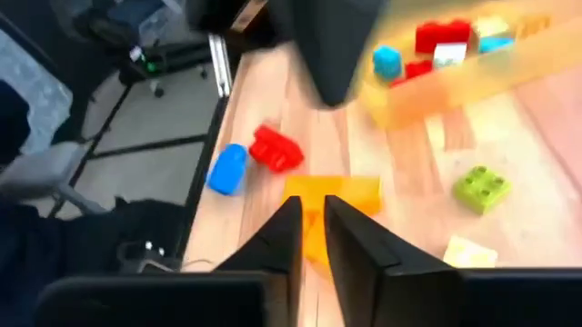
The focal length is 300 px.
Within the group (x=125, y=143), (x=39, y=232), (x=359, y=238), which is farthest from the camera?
(x=125, y=143)

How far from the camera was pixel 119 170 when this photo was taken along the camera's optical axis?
6.271 feet

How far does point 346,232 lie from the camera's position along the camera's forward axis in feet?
0.252

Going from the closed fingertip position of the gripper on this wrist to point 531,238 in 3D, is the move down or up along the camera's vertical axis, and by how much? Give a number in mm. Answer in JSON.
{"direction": "down", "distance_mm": 43}

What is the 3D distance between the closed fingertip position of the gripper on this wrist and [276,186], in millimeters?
237

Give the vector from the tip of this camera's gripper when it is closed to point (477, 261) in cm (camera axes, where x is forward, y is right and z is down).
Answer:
(11.0, 13.0, 5.6)

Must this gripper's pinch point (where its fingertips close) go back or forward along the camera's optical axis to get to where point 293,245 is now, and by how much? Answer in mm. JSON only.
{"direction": "back", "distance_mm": 40}

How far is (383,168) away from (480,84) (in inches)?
5.56

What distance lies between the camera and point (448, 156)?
0.301 m

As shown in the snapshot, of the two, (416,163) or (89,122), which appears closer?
(416,163)

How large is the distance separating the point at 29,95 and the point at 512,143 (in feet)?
8.760

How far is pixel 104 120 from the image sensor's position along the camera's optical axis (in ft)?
7.843

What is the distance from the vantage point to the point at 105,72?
2886mm

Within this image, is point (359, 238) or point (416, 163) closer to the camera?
point (359, 238)

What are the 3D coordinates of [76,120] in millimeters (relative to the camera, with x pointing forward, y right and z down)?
(2375, -1729, -338)

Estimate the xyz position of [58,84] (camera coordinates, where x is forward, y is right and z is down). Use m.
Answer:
(2.308, -1.826, -0.616)

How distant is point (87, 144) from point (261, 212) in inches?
96.36

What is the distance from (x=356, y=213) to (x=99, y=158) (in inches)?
94.87

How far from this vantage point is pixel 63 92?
2333 mm

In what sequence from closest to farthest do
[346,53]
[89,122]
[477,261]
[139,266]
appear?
[346,53], [477,261], [139,266], [89,122]

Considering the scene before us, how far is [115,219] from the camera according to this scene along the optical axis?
67.5 cm

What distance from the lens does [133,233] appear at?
0.631m

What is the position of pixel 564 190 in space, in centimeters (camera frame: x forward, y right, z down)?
(24.9, 23.3, 2.4)

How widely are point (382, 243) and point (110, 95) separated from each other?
3.113 m

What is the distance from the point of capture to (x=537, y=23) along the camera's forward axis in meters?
0.341

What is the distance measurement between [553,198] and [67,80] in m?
3.090

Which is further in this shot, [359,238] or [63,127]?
[63,127]
